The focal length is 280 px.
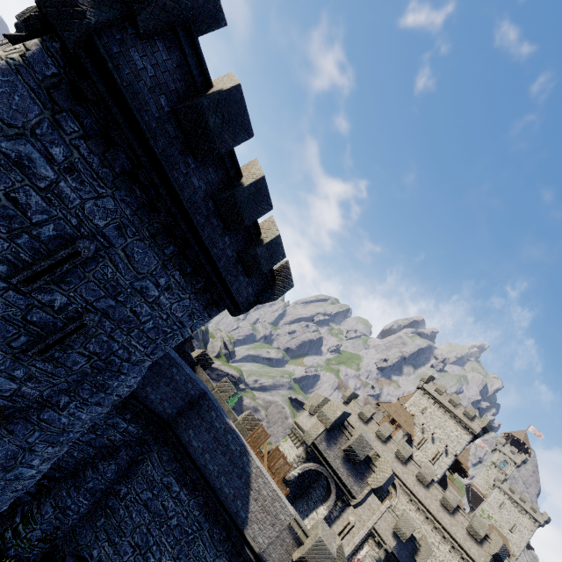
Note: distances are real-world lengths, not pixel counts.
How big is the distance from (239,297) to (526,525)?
10523 centimetres

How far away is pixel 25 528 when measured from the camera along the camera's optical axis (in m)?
12.9

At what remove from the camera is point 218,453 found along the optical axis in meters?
15.9

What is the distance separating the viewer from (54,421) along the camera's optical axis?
9.81 metres

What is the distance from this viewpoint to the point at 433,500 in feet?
105

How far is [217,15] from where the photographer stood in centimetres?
654

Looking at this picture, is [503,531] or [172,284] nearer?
[172,284]

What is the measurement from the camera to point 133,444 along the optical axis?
1555 cm

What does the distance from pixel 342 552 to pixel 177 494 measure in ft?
34.5

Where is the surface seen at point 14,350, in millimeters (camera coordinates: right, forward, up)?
(-7773, 8195, -2036)

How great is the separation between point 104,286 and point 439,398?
183 feet

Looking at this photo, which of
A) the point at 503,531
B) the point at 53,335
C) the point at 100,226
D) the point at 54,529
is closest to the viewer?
the point at 100,226

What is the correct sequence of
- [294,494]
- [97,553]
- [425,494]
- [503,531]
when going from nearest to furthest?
[97,553] → [294,494] → [425,494] → [503,531]

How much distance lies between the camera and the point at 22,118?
19.2 ft

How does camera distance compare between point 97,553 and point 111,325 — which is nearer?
point 111,325

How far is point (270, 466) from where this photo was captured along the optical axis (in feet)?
63.4

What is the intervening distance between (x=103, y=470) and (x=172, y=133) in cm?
1683

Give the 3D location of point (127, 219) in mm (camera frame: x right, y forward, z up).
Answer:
(-4460, 8180, 1777)

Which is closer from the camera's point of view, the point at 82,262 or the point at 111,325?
the point at 82,262

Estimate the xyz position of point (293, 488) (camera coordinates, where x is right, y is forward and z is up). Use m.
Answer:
(1.06, 23.39, -17.29)

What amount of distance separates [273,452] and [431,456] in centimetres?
3807

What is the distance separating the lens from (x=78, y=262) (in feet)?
25.9

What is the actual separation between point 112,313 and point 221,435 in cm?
1047
